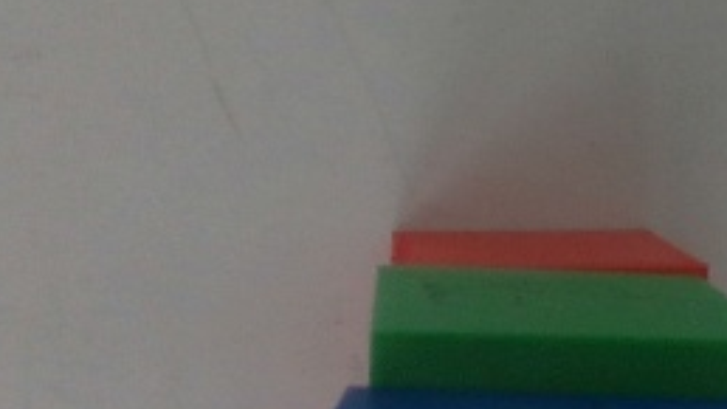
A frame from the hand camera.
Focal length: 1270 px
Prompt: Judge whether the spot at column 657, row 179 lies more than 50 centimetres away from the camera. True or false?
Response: false

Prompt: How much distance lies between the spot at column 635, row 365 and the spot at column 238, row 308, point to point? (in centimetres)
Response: ~10.6 centimetres

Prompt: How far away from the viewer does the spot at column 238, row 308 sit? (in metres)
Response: ~0.248 metres

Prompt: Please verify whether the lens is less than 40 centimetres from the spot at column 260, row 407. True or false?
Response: true

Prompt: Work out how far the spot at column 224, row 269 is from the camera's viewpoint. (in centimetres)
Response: ~24.8 centimetres

